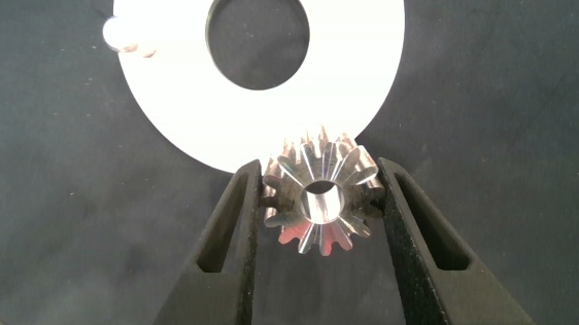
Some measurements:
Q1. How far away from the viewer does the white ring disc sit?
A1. 6.4 inches

